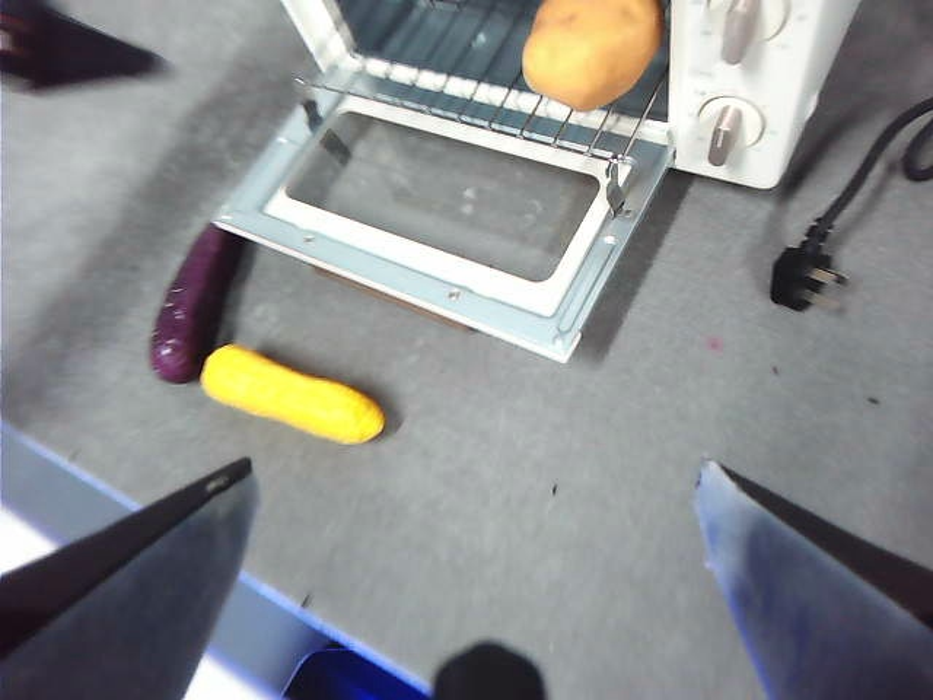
If the robot picked up the potato at (591, 50) and carried it over to the yellow corn cob at (244, 379), would it move up or down in the image?
down
Should the gripper move to the right or to the left in order to line up with the yellow corn cob at (244, 379)?
left
Quick one: is the gripper right or left of the potato at (591, 50) in the frame?
left
